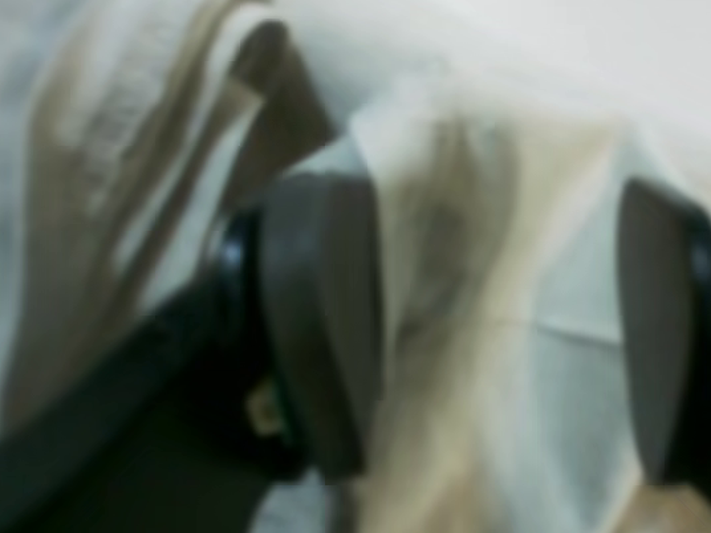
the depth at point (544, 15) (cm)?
17 cm
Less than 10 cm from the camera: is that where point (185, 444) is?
yes
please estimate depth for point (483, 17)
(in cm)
18 cm
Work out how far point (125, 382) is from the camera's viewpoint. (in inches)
3 in
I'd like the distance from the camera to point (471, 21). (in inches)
7 in
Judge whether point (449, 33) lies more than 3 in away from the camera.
yes
